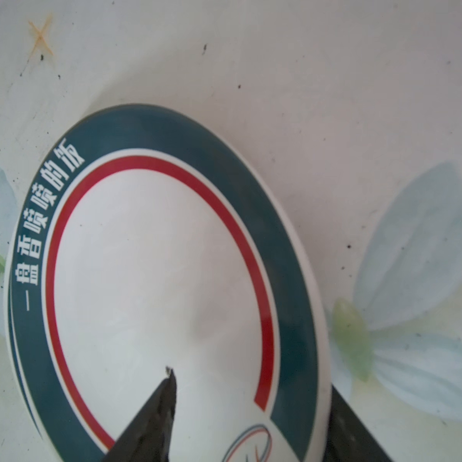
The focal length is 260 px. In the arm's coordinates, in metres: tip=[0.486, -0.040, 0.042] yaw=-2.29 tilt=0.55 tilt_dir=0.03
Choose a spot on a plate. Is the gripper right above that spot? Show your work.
Plate: pixel (159, 273)
Going straight down, the gripper lands at: (252, 375)
Error right in the image ≈ -0.049 m
Error up in the image ≈ 0.035 m
Image right, in the arm's axes = (cos(yaw), sin(yaw)) = (cos(-2.29), sin(-2.29)) = (-0.659, -0.752)
Image up, in the arm's axes = (-sin(yaw), cos(yaw)) = (0.752, -0.659)
Move = error right · image right + error up · image up = -0.049 · (-0.659, -0.752) + 0.035 · (0.752, -0.659) = (0.059, 0.014) m
Target = tip + move = (0.486, -0.040) + (0.059, 0.014) = (0.545, -0.026) m
Distance to move = √(0.059² + 0.014²) = 0.061 m
Lined up (within 0.02 m)? 0.061 ≥ 0.02, so no
